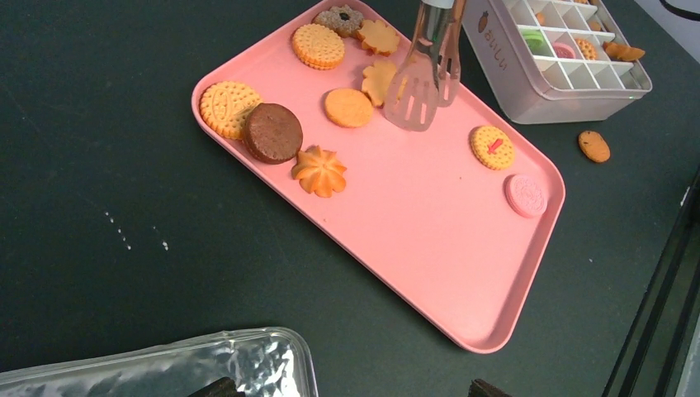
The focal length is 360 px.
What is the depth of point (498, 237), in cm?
31.9
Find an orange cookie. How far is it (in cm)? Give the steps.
Position in the image: (346, 103)
Edges: (324, 107), (373, 107)
Size in pixels = 373 - 324 = 49 px
Real size ~ 4.5 cm
Distance = focal length * real size / size in pixels = 360 * 4.5 / 49 = 33.1 cm
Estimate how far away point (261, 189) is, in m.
0.266
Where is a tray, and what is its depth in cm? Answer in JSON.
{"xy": [421, 218], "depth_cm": 30.0}
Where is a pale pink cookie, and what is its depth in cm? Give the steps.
Position in the image: (523, 192)
Edges: (514, 175), (535, 217)
Size in pixels = sqrt((535 - 514)**2 + (217 - 175)**2) = 47 px
Real size ~ 4.3 cm
Distance = focal length * real size / size in pixels = 360 * 4.3 / 47 = 32.9 cm
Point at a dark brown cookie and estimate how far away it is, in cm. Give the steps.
Position in the image: (273, 136)
Edges: (245, 127), (301, 140)
Size in pixels = sqrt((301 - 245)**2 + (140 - 127)**2) = 57 px
Real size ~ 4.1 cm
Distance = focal length * real size / size in pixels = 360 * 4.1 / 57 = 25.9 cm
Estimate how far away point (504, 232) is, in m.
0.324
